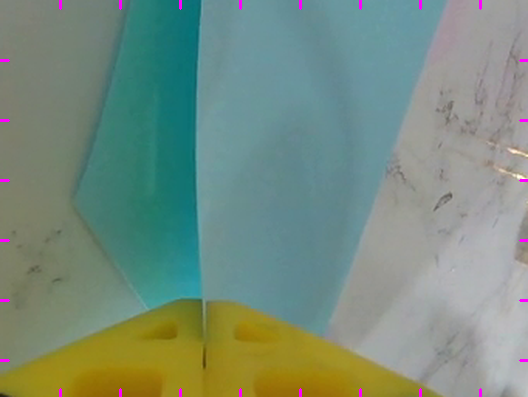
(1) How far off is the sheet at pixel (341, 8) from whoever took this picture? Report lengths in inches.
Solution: About 4.7 inches.
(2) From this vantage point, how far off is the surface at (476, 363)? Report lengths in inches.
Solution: Roughly 16.5 inches.
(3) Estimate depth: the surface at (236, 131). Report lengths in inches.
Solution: Looks like 4.2 inches.
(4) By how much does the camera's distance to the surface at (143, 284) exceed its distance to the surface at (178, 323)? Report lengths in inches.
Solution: The surface at (143, 284) is farther by 0.9 inches.
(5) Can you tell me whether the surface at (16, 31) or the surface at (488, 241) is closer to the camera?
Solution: The surface at (16, 31) is in front.
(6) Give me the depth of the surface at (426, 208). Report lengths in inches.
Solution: Approximately 8.3 inches.
